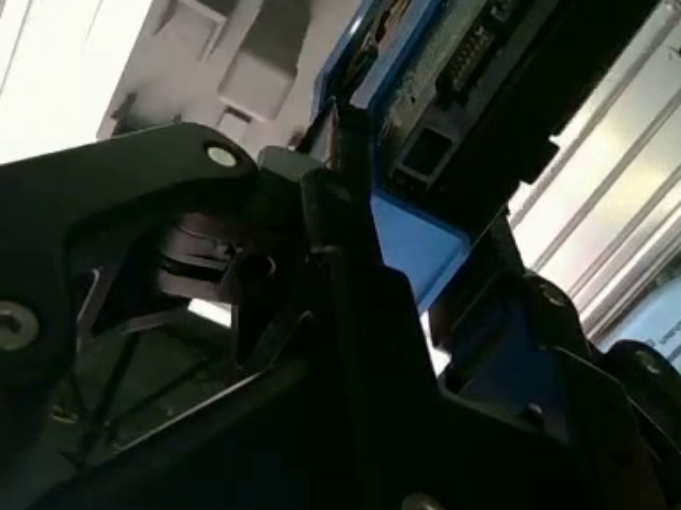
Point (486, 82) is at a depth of 0.12m.
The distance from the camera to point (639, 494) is 0.08m.
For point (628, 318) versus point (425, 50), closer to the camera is point (425, 50).
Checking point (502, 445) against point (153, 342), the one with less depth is point (502, 445).
